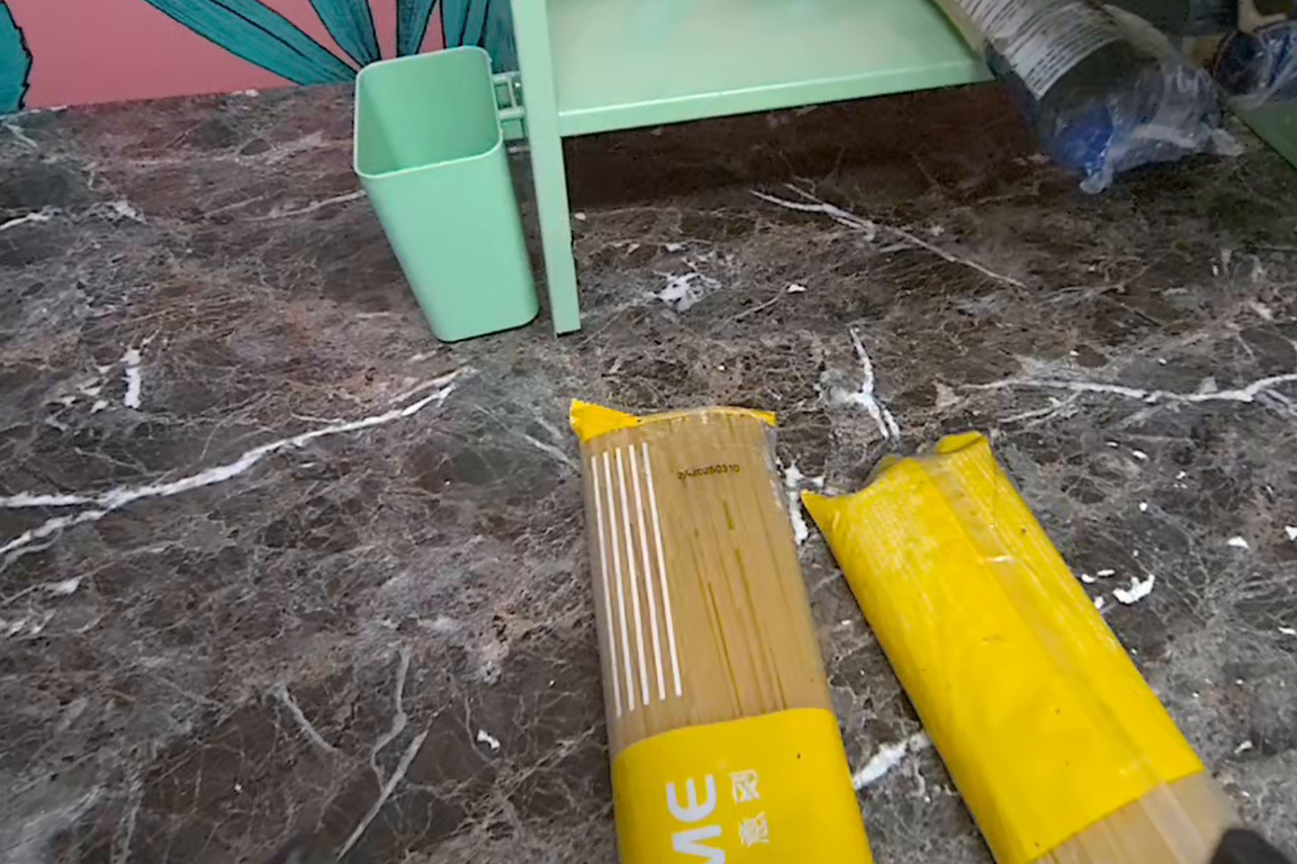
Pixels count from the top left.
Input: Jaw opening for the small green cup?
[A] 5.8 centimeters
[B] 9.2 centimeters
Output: [A] 5.8 centimeters
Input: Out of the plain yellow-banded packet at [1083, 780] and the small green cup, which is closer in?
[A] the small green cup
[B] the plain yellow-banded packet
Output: [B] the plain yellow-banded packet
